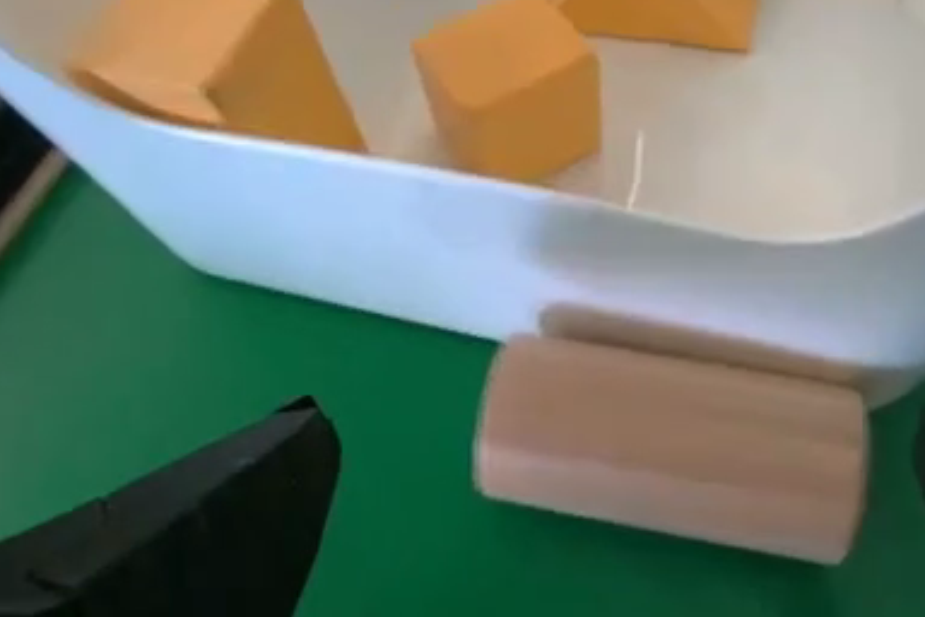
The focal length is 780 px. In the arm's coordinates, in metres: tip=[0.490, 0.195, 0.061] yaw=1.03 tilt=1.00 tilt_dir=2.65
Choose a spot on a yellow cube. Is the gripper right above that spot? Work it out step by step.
Yellow cube: pixel (502, 61)
Where the gripper would land: (633, 474)
Gap right in the image ≈ -0.022 m
Gap up in the image ≈ 0.081 m
Image right, in the arm's axes = (cos(yaw), sin(yaw)) = (cos(1.03), sin(1.03)) = (0.515, 0.857)
Image up, in the arm's axes = (-sin(yaw), cos(yaw)) = (-0.857, 0.515)
Move = gap right * image right + gap up * image up = -0.022 * (0.515, 0.857) + 0.081 * (-0.857, 0.515) = (-0.081, 0.023) m
New position = tip + move = (0.490, 0.195) + (-0.081, 0.023) = (0.409, 0.218) m
Length of the move = sqrt((-0.081)^2 + 0.023^2) = 0.084 m
Lined up (within 0.02 m)? 0.084 >= 0.02, so no
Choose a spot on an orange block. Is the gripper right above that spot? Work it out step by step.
Orange block: pixel (198, 51)
Where the gripper would land: (633, 474)
Gap right in the image ≈ -0.065 m
Gap up in the image ≈ 0.054 m
Image right, in the arm's axes = (cos(yaw), sin(yaw)) = (cos(1.03), sin(1.03)) = (0.515, 0.857)
Image up, in the arm's axes = (-sin(yaw), cos(yaw)) = (-0.857, 0.515)
Move = gap right * image right + gap up * image up = -0.065 * (0.515, 0.857) + 0.054 * (-0.857, 0.515) = (-0.080, -0.028) m
New position = tip + move = (0.490, 0.195) + (-0.080, -0.028) = (0.410, 0.167) m
Length of the move = sqrt((-0.080)^2 + (-0.028)^2) = 0.085 m
Lined up (within 0.02 m)? 0.085 >= 0.02, so no
